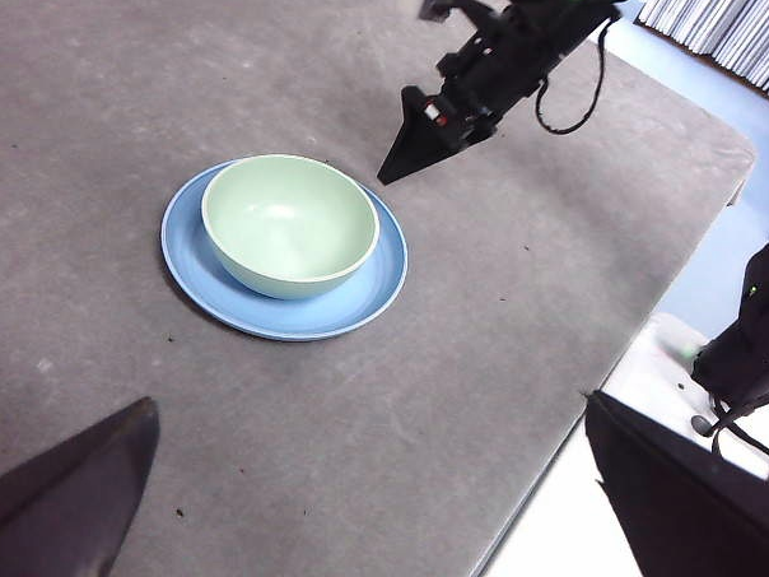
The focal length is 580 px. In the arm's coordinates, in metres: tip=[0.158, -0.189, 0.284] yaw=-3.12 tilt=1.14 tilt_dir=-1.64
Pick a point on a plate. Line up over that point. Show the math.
Plate: pixel (383, 265)
Spot straight below the gripper: below the image
Offset right in the image ~ 0.055 m
Offset up in the image ~ 0.290 m
Image right, in the arm's axes = (cos(yaw), sin(yaw)) = (cos(-3.12), sin(-3.12)) = (-1.000, -0.022)
Image up, in the arm's axes = (-sin(yaw), cos(yaw)) = (0.022, -1.000)
Move = offset right * image right + offset up * image up = 0.055 * (-1.000, -0.022) + 0.290 * (0.022, -1.000) = (-0.049, -0.291) m
Target = tip + move = (0.158, -0.189) + (-0.049, -0.291) = (0.109, -0.480) m
Distance to move = sqrt((-0.049)**2 + (-0.291)**2) = 0.295 m
Lined up to begin with (within 0.02 m)? 0.295 >= 0.02, so no
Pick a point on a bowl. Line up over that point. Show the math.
Bowl: pixel (290, 220)
Spot straight below the gripper: below the image
Offset right in the image ~ -0.029 m
Offset up in the image ~ 0.327 m
Image right, in the arm's axes = (cos(yaw), sin(yaw)) = (cos(-3.12), sin(-3.12)) = (-1.000, -0.022)
Image up, in the arm's axes = (-sin(yaw), cos(yaw)) = (0.022, -1.000)
Move = offset right * image right + offset up * image up = -0.029 * (-1.000, -0.022) + 0.327 * (0.022, -1.000) = (0.036, -0.326) m
Target = tip + move = (0.158, -0.189) + (0.036, -0.326) = (0.194, -0.515) m
Distance to move = sqrt(0.036**2 + (-0.326)**2) = 0.328 m
Lined up to begin with (within 0.02 m)? 0.328 >= 0.02, so no
